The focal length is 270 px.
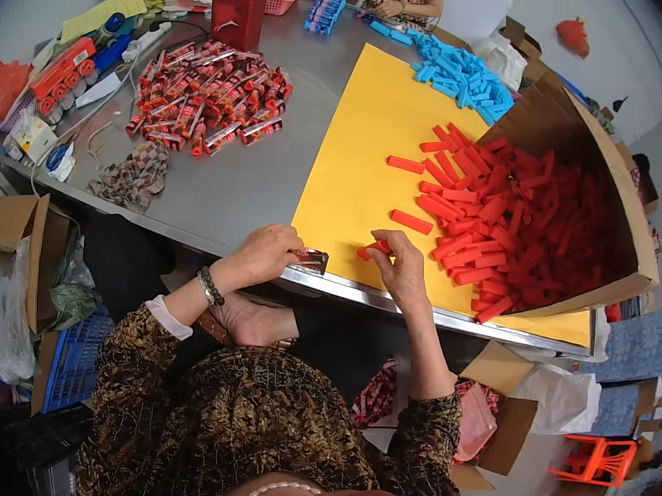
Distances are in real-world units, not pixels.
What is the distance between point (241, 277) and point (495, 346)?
799 millimetres

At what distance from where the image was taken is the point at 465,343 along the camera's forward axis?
1.262m

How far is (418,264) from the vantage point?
1.164ft

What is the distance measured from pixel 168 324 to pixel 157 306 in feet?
0.088

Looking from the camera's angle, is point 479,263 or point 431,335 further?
point 479,263

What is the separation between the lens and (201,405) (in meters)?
0.250

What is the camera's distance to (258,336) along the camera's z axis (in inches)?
19.22

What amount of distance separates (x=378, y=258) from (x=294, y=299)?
22.4 cm

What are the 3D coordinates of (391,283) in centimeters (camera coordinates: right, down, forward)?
(8.4, 4.8, 36.1)

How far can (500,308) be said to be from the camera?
457 mm

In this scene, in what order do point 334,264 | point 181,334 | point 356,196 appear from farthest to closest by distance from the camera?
point 356,196
point 334,264
point 181,334

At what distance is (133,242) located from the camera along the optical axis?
34.4cm

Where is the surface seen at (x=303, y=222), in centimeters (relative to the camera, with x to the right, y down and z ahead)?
(-4.7, -4.4, 45.7)

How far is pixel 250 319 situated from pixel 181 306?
217mm

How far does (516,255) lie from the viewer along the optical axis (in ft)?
1.636

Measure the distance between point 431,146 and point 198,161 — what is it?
0.515 m

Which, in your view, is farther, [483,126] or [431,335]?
[483,126]

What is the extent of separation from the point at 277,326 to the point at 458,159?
1.882ft

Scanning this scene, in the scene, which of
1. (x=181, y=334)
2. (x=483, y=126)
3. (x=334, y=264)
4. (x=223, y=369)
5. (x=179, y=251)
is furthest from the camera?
(x=483, y=126)

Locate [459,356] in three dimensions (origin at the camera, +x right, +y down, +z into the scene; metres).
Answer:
(0.646, 0.543, 1.159)

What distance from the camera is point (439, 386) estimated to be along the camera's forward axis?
1.070ft

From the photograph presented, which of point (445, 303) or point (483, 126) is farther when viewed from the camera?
point (483, 126)

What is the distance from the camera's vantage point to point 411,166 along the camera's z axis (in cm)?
54.5
